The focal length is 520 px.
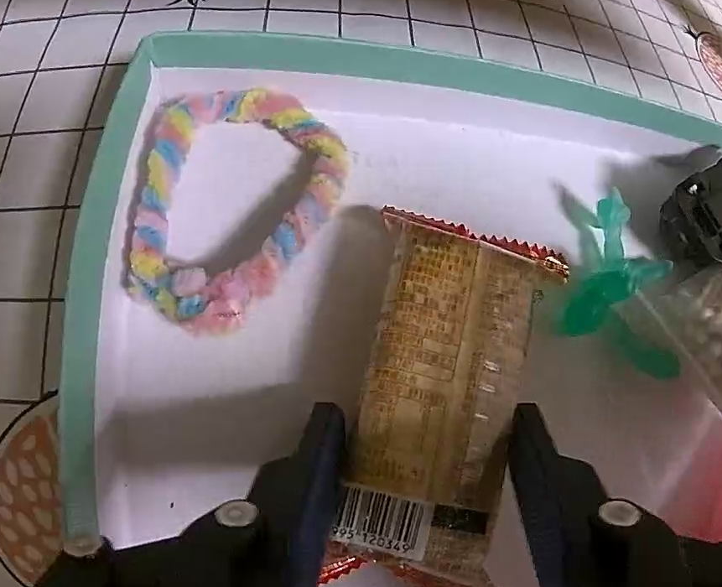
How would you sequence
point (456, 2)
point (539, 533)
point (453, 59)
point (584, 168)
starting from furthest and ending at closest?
point (456, 2)
point (584, 168)
point (453, 59)
point (539, 533)

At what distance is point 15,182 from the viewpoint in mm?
135

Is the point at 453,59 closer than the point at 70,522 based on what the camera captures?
No

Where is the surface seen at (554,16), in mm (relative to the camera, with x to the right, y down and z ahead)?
(90, -135, 210)

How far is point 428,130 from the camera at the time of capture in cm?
16.5

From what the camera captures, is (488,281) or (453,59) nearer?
(488,281)

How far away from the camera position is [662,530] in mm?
65

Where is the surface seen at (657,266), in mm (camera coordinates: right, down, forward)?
(103, -9, 158)

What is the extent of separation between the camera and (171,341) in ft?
0.419

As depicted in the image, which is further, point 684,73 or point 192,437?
point 684,73

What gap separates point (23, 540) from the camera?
105mm

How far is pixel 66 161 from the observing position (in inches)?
5.55

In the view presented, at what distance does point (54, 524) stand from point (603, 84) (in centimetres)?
26.2

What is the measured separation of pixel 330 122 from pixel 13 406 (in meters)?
0.128

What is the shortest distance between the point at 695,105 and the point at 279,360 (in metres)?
0.241

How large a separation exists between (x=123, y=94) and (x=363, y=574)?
13.9 centimetres

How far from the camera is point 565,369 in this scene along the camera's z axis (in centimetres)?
14.7

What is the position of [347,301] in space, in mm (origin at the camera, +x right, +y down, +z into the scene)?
(-4, 2, 141)

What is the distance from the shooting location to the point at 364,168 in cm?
15.5

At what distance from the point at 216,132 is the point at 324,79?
0.121 feet

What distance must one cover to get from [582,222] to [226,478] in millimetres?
139

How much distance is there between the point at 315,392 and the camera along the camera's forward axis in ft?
0.431

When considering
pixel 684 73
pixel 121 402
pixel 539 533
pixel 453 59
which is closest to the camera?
pixel 539 533
